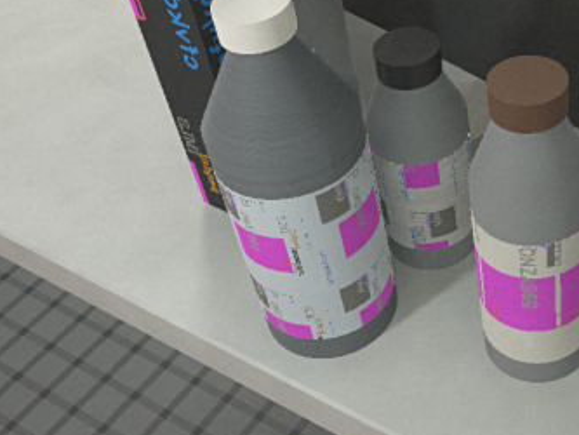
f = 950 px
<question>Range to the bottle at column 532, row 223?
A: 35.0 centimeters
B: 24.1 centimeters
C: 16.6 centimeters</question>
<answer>A</answer>
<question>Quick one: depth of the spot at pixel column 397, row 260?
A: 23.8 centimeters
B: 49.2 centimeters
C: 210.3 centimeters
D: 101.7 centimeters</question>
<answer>B</answer>
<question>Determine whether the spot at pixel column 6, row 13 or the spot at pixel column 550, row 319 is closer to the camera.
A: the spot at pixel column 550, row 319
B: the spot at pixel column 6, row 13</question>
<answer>A</answer>
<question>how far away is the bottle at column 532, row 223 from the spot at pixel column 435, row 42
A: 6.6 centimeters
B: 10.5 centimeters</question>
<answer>B</answer>
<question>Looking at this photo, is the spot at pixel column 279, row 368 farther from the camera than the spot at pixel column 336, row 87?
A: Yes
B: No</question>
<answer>A</answer>
